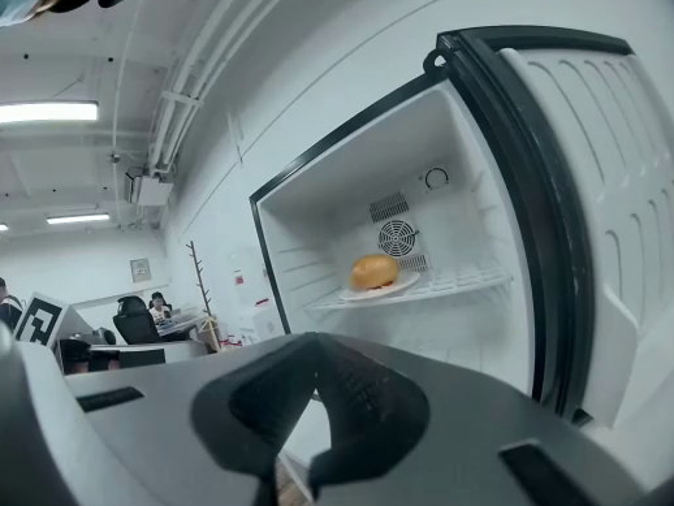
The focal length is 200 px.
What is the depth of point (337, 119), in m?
0.99
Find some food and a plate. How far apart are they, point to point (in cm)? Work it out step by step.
Food: pixel (374, 272), depth ≈ 33.0 cm
Plate: pixel (357, 295), depth ≈ 32.7 cm
Difference in the image plane ≈ 5.0 cm
Depth difference = 33.0 - 32.7 = 0.3 cm
Straight-line distance = √(difference in the image plane² + depth difference²) = √(5.0² + 0.3²) = 5.0 cm
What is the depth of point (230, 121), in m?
1.66
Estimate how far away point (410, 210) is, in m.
0.40
